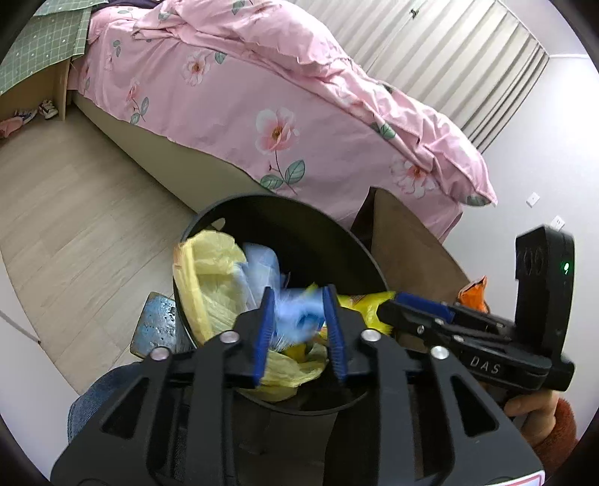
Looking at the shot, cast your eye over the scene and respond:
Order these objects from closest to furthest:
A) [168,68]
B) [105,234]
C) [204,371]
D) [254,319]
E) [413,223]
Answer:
[204,371] → [254,319] → [413,223] → [168,68] → [105,234]

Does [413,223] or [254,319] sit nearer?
[254,319]

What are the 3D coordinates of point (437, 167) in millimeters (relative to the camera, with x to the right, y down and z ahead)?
(295, -149, 402)

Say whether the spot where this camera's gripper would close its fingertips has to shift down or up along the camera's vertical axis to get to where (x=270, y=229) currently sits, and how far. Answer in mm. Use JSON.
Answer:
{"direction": "up", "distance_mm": 45}

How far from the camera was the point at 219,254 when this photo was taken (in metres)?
0.150

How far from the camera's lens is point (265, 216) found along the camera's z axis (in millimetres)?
251

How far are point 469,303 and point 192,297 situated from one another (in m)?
0.352

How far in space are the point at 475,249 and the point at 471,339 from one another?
154.5cm

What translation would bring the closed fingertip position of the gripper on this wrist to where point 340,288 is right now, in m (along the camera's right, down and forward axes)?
(0.056, 0.028, 0.154)

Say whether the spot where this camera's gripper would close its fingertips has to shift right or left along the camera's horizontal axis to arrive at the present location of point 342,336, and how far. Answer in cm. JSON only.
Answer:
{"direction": "right", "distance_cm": 1.8}

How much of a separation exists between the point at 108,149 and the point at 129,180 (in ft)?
0.828

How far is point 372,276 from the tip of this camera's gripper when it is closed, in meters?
0.150

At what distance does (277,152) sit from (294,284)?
32.7cm

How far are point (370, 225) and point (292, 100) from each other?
312mm

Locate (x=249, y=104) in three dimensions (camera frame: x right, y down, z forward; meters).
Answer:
(-0.111, -0.312, 0.464)

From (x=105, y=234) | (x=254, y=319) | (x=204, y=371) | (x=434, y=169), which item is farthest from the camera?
(x=105, y=234)

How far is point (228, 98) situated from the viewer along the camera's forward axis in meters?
0.467

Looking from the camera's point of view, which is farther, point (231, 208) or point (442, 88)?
point (442, 88)

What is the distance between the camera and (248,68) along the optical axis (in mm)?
411

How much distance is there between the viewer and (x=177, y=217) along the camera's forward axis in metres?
0.732

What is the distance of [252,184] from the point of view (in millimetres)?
576

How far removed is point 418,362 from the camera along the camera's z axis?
0.220 feet

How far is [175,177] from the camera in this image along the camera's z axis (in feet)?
2.184

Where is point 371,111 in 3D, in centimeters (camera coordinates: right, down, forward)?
(14.9, -25.5, 39.5)

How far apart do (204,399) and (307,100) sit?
0.503 m

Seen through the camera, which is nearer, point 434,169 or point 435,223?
point 434,169

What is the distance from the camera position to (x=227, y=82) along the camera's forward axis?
44.3 cm
